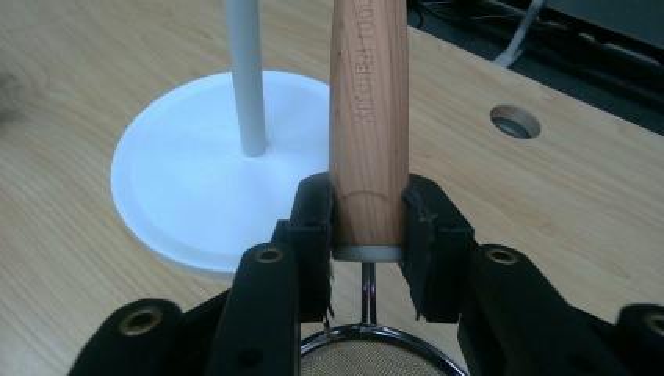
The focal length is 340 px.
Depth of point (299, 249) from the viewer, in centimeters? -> about 7.6 centimeters
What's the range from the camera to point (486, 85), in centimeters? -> about 36.7 centimeters
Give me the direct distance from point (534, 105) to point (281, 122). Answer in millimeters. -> about 263 millimeters
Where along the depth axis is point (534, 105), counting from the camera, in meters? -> about 0.352 meters
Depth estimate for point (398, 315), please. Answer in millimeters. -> about 211 millimeters
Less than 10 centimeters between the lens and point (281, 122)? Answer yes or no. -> no
